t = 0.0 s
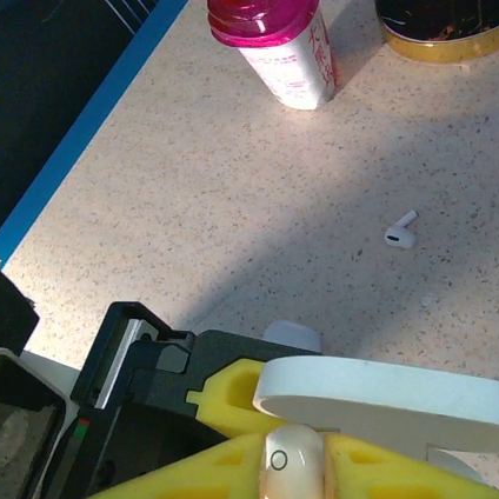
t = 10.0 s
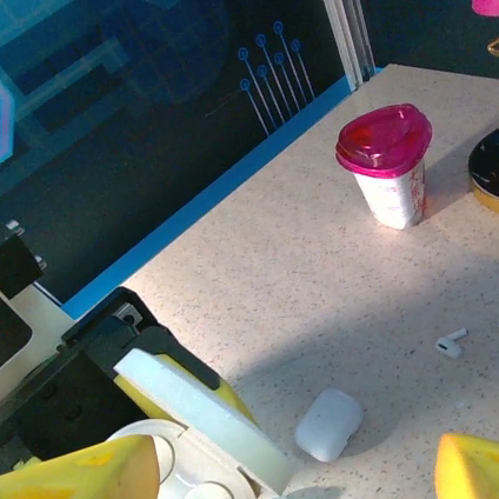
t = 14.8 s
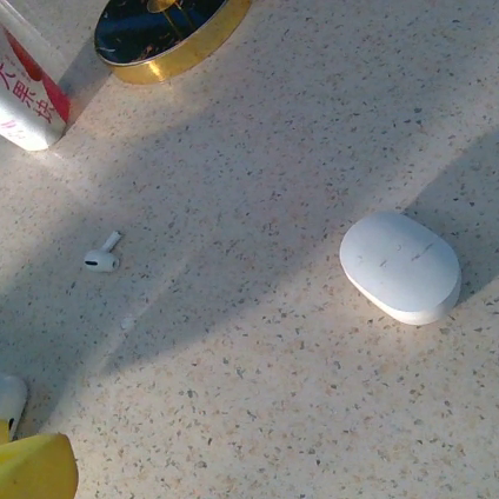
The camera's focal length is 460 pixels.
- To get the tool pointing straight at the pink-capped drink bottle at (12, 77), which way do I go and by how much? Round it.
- 22 cm left, then 6 cm up
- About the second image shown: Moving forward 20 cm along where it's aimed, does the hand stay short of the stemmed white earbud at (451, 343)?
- Yes
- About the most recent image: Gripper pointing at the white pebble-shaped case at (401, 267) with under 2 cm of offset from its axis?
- No
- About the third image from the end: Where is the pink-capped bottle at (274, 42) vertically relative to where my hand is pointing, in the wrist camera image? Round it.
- 8 cm up
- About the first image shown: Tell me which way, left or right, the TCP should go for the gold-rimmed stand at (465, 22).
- Right
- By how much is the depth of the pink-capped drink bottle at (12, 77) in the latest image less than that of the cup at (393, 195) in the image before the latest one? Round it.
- 12 cm
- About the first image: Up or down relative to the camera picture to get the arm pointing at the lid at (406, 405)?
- Up
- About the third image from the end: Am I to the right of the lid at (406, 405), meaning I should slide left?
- No
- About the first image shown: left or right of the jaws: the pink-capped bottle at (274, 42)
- Left
